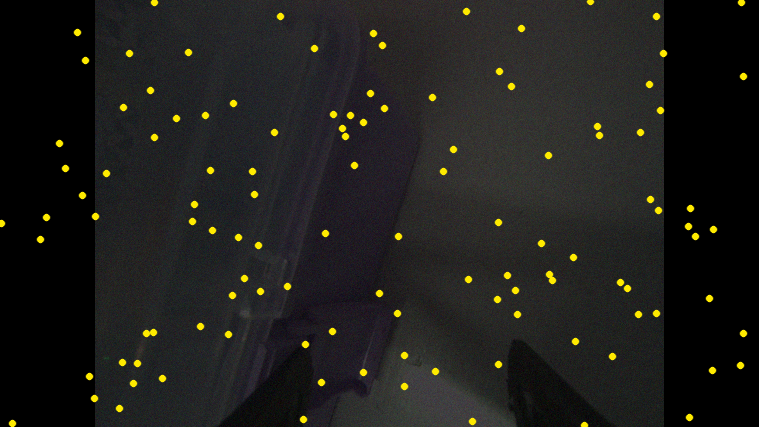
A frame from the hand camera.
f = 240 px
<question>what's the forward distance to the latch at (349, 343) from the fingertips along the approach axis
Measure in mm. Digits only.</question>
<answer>19</answer>
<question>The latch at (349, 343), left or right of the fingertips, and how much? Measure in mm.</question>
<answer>left: 22</answer>
